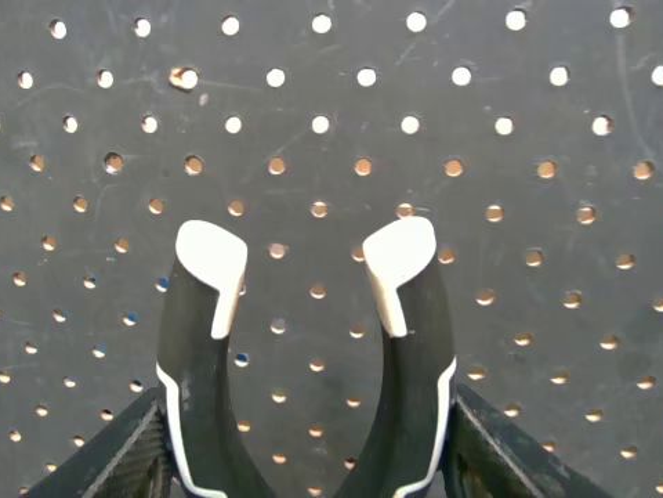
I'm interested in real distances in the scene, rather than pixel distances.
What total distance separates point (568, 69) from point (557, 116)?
0.013m

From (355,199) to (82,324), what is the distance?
0.104 metres

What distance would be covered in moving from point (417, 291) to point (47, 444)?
165mm

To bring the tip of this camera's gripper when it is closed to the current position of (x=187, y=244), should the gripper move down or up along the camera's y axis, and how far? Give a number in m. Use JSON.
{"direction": "up", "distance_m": 0.037}

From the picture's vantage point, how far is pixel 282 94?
0.131 meters

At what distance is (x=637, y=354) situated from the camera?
5.76 inches

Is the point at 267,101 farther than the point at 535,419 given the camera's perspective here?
No

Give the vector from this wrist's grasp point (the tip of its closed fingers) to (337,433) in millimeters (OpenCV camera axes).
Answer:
(9, 28, 60)

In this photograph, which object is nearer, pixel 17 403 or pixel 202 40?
pixel 202 40

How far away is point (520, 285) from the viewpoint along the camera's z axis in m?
0.143

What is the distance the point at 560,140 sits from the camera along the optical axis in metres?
0.133

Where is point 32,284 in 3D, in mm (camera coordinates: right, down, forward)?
(-104, 12, 147)

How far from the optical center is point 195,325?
0.241 feet

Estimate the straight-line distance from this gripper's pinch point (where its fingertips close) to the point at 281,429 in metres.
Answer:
0.068

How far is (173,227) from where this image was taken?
141 mm

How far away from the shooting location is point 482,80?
0.426 ft

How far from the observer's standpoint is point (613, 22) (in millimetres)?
126

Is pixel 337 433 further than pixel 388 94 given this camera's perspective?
Yes

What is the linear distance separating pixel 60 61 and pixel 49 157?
0.097ft

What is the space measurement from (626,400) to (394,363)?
0.365ft

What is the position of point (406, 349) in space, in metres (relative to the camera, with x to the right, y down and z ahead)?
(0.013, 0.017, 0.078)

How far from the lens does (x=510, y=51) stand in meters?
0.128

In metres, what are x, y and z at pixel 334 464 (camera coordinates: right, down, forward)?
(0.001, 0.076, 0.159)

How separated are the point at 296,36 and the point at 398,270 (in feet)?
0.284

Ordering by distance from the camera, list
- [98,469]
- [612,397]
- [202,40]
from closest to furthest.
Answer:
[98,469], [202,40], [612,397]

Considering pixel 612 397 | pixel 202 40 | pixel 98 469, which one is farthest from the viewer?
pixel 612 397

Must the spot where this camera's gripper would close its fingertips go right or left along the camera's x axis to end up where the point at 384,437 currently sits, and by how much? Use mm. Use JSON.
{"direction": "right", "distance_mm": 18}
